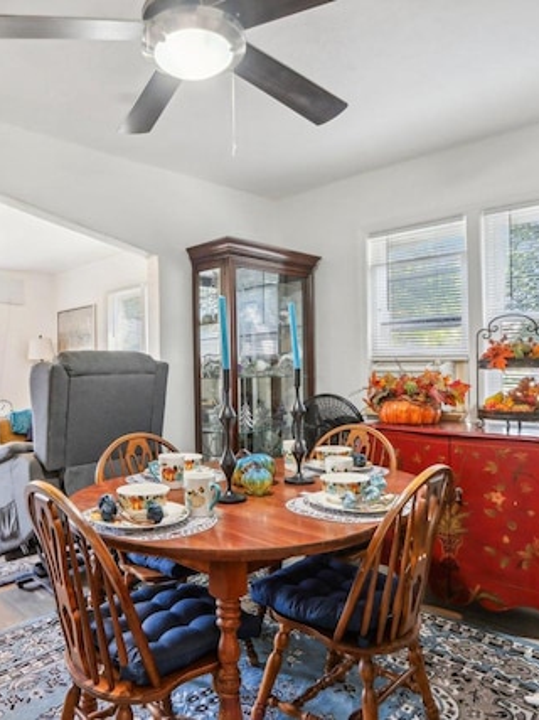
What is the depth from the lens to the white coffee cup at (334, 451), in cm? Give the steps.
Opposite edges: (311, 454), (351, 448)
Physical size across the view: about 16.8 cm
Size in the image = sqrt((351 - 311)^2 + (454 - 448)^2) = 40 px
Focal length: about 520 px
Depth = focal length * physical size / size in the image = 520 * 16.8 / 40 = 218.4 cm
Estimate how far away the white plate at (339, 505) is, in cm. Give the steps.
Opposite edges: (302, 496), (393, 501)
Physical size across the view: about 29.7 cm
Size in the image = sqrt((393 - 302)^2 + (501 - 496)^2) = 91 px
Depth = focal length * physical size / size in the image = 520 * 29.7 / 91 = 169.7 cm
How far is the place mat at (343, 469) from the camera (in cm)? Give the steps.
Opposite edges: (306, 469), (388, 469)
Physical size across the view: about 33.7 cm
Size in the image = 388 - 306 = 82 px
Depth = focal length * physical size / size in the image = 520 * 33.7 / 82 = 213.7 cm
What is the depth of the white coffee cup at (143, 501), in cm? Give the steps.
Opposite edges: (115, 490), (169, 490)
Physical size across the view: about 15.6 cm
Size in the image = 169 - 115 = 54 px
Depth = focal length * physical size / size in the image = 520 * 15.6 / 54 = 150.2 cm
